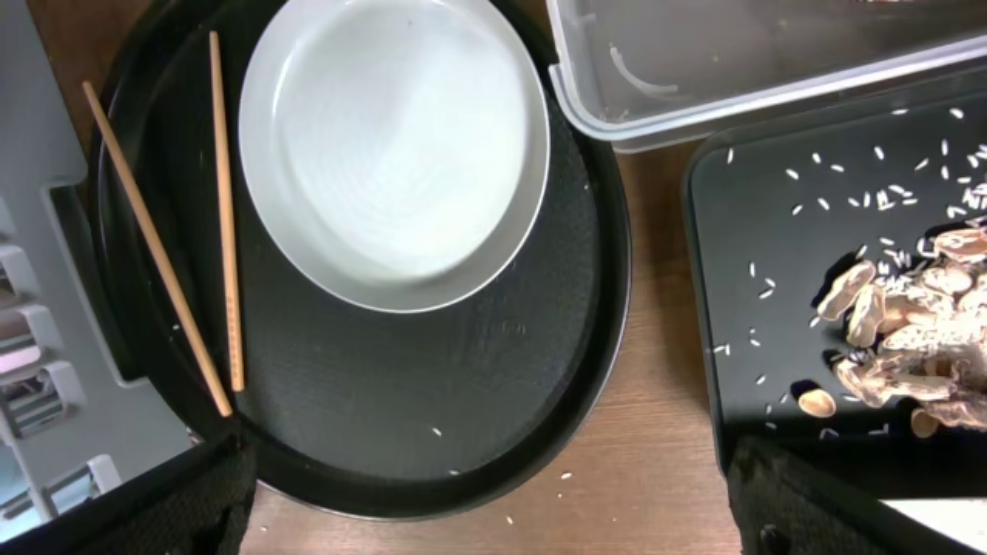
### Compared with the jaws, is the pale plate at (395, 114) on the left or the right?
Left, as far as I can tell.

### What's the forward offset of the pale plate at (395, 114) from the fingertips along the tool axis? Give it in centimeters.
23.1 centimeters forward.

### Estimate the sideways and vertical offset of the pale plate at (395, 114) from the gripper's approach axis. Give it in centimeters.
Shift 5.6 centimeters left and 3.6 centimeters up.

